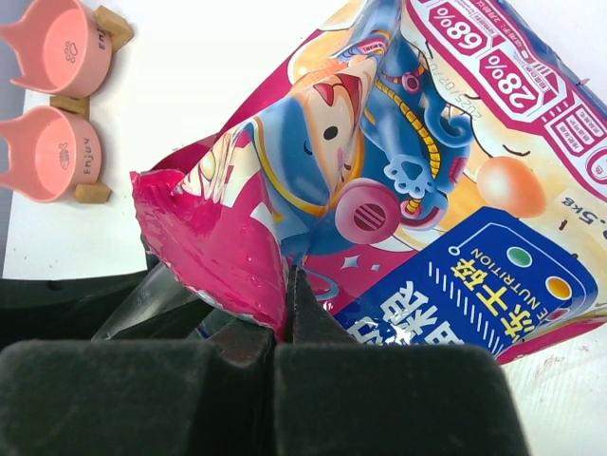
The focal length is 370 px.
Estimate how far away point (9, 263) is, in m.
0.60
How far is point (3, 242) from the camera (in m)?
0.61
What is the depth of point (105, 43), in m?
0.47
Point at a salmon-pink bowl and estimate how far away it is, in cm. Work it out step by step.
Position in the image: (53, 144)
Edges: (50, 107), (50, 201)
Span in the image = 201 − 107 = 94 px
True span ≈ 12.6 cm
Depth = focal length × true span / span in the image = 370 × 12.6 / 94 = 49.6 cm
